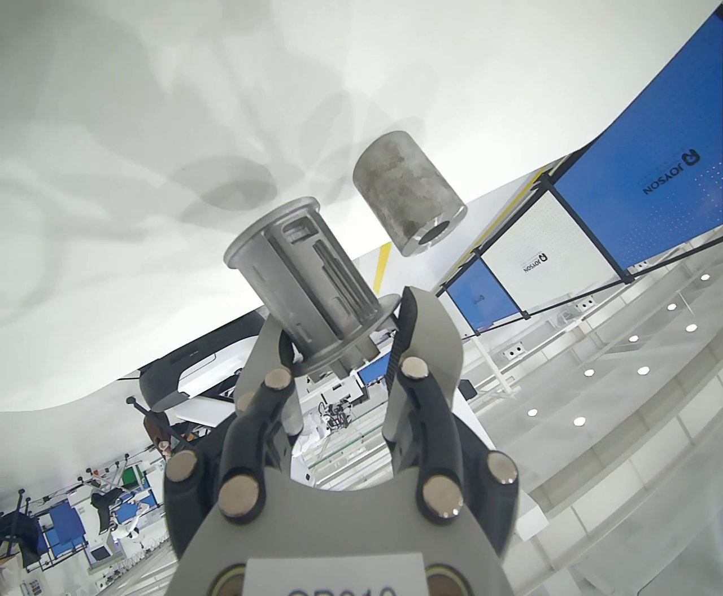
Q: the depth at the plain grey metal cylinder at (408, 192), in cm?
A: 12.8 centimeters.
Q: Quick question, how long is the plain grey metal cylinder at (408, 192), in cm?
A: 6.1 centimeters.
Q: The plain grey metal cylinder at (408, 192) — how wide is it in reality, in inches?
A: 1.5 inches.
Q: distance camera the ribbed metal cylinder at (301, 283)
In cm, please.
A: 9.4 centimeters.
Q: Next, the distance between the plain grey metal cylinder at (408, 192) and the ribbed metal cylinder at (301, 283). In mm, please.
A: 71 millimeters.
